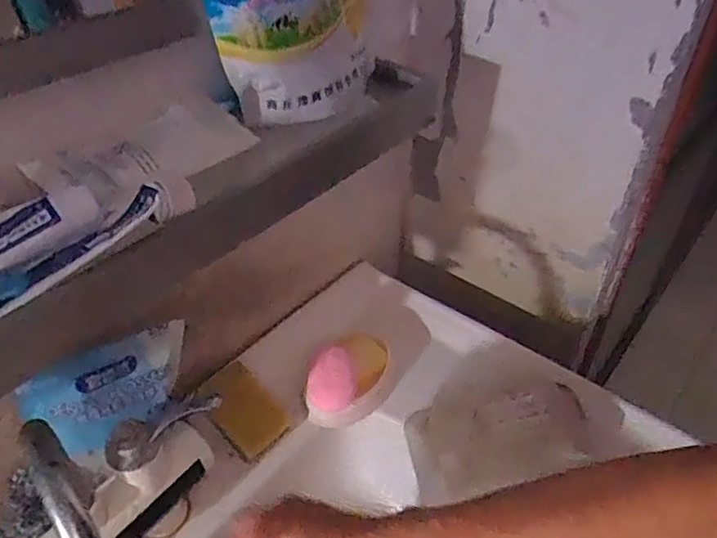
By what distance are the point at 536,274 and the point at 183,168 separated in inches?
18.14

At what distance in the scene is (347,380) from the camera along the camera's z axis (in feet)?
2.050

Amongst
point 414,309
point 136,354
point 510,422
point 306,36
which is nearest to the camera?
point 306,36

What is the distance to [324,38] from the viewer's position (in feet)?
1.499

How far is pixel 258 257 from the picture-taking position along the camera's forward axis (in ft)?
2.183

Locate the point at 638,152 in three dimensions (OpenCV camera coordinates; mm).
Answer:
(276, -115, 566)

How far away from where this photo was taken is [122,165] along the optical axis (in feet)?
1.309

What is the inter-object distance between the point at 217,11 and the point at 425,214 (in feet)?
1.452

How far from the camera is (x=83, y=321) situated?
0.467m

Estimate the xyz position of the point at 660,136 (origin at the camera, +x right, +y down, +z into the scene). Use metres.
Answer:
(0.291, -0.128, 0.553)

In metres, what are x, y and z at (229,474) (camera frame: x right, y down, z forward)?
(-0.133, 0.211, 0.591)

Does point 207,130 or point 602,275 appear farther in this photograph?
point 602,275

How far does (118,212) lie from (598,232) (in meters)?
0.503

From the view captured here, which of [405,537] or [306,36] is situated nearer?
[405,537]

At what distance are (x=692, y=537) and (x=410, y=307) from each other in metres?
0.437

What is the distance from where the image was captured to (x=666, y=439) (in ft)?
1.958

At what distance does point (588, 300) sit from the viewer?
0.707m

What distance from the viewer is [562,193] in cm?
63.9

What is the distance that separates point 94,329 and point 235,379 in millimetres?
180

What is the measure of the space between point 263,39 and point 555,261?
43.4 cm

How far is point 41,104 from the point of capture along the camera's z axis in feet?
1.267

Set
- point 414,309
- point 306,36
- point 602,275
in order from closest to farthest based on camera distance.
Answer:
1. point 306,36
2. point 602,275
3. point 414,309

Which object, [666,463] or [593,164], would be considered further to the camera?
[593,164]
